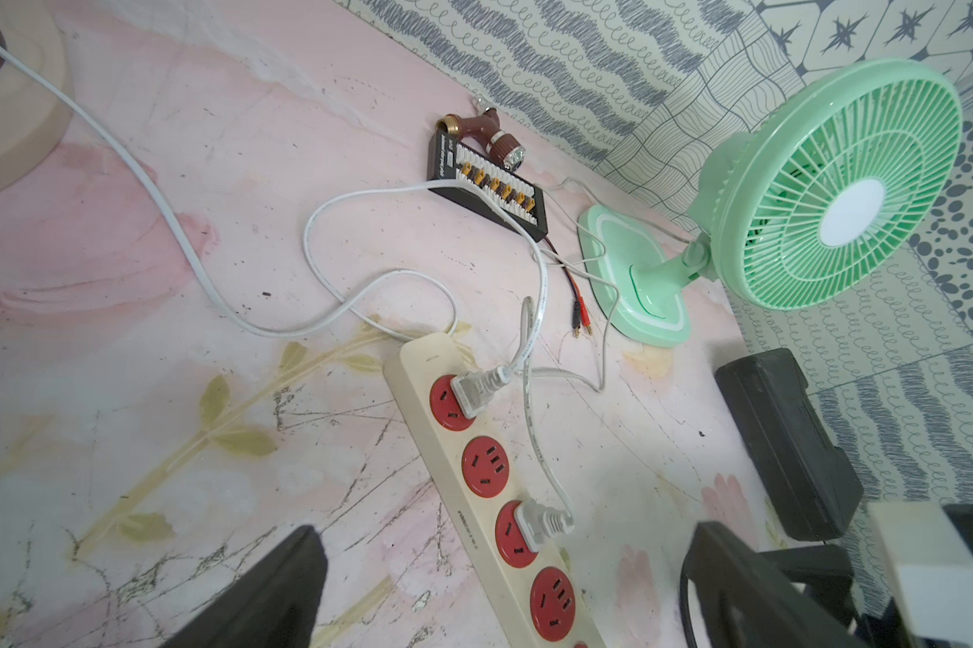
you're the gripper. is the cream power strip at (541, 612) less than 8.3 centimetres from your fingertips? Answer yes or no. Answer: no
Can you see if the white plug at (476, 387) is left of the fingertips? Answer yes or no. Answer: yes
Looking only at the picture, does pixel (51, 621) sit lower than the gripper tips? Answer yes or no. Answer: Yes.
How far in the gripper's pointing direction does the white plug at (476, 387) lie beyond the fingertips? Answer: Roughly 14 centimetres.
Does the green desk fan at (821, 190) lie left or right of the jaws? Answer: From what I can see, right.
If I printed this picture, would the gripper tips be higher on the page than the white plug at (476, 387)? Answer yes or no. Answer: No.
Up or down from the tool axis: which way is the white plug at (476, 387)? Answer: In the gripper's own frame, the vertical direction toward the white plug at (476, 387) is down.
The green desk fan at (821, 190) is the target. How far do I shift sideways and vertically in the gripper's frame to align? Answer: The gripper should go 27 centimetres to the right and 4 centimetres up.
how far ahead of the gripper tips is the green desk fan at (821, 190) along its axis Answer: Close to 29 centimetres.
